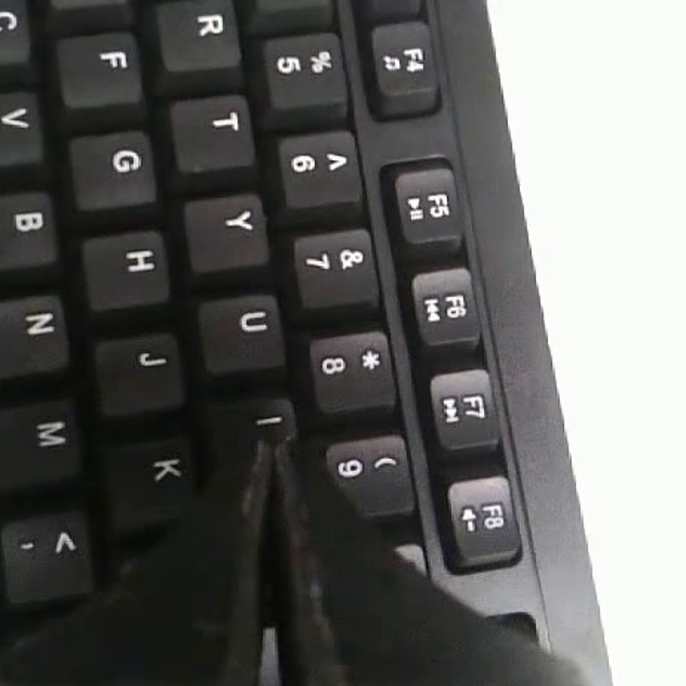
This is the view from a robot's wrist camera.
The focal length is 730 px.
Input: The keyboard near <149, 238>: how far in front of the fingers, along the direction the hand points? [m] Tell me briefly.
Output: About 0.030 meters, forward only.
Input: How far sideways must you move the gripper to be aligned with the keyboard near <149, 238>? [m] Tell me briefly.
Output: Roughly 0.022 meters left.
